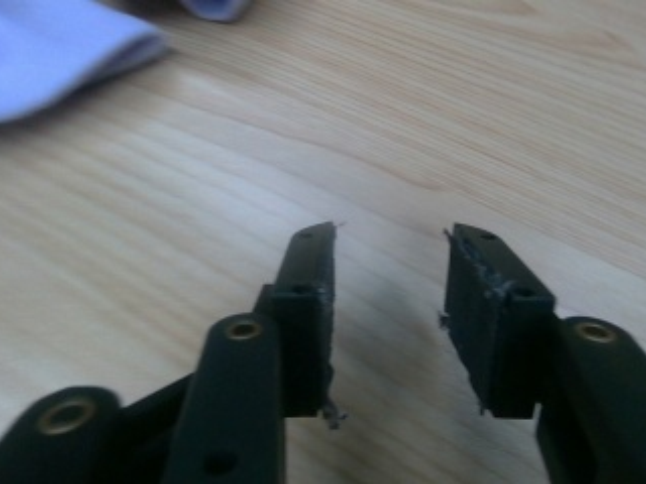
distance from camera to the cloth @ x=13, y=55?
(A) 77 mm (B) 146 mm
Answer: (B)
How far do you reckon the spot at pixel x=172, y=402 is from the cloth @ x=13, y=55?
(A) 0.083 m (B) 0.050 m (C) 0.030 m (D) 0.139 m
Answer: (D)
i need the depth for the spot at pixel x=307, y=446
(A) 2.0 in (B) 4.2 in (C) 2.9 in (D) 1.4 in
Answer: (B)
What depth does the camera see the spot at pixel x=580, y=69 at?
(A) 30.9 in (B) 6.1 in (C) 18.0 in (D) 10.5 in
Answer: (B)
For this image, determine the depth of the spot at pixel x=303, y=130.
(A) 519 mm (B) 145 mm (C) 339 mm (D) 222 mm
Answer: (B)
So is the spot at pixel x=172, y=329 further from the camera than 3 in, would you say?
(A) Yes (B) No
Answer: (A)
